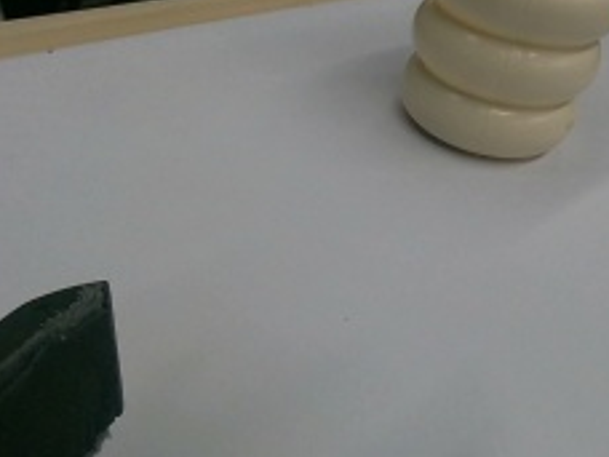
Along the viewing direction, how far away is the point at x=466, y=30, in centimetres? Round it. Spell it out.
Twenty-eight centimetres.
Compare the point at x=150, y=436 with the point at x=426, y=263: which one is closer to the camera?
The point at x=150, y=436.
If you measured from the camera, would the point at x=212, y=108 or the point at x=276, y=434 be closer?
The point at x=276, y=434.
What depth does the camera see the point at x=41, y=263 at, in centimetres? Round it. Spell it out.
Twenty-three centimetres.
Let me know the depth of the point at x=596, y=354. In centimetres, please. Round it. Spell it out.
Twenty-two centimetres.
